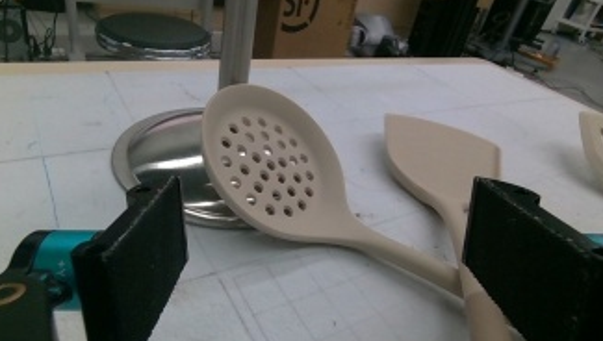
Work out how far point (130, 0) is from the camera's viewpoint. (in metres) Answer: 1.621 m.
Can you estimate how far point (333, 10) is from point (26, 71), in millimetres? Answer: 1738 mm.
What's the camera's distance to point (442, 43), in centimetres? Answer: 148.9 cm.
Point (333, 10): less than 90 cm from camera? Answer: No.
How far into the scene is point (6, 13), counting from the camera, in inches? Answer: 50.5 in.
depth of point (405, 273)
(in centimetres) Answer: 23.2 cm.
